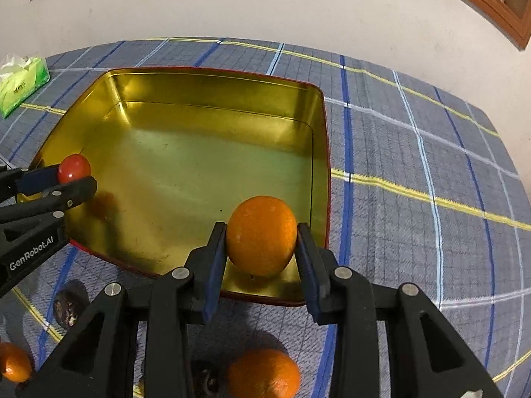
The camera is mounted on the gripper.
Width-wise, the orange comes in at 0.033 m.
